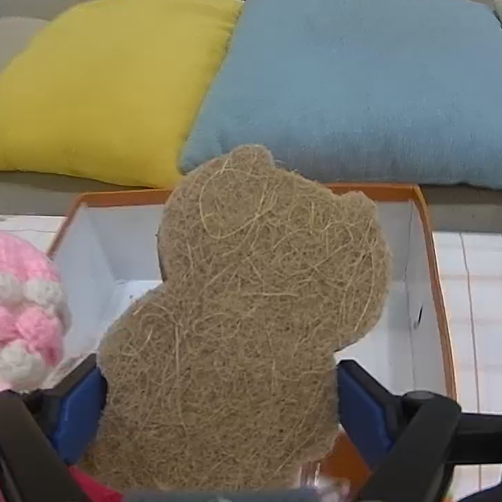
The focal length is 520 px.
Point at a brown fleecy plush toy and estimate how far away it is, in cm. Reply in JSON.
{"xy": [218, 364], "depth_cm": 12.8}
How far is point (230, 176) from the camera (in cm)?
14.8
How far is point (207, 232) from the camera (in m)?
0.14
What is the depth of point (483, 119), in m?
0.50
